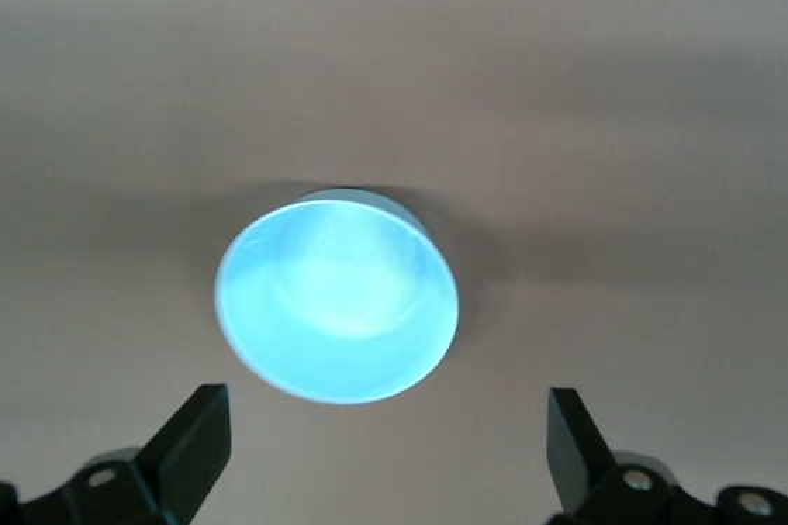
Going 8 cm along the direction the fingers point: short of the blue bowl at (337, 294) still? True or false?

True.

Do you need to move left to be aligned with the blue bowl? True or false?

True.

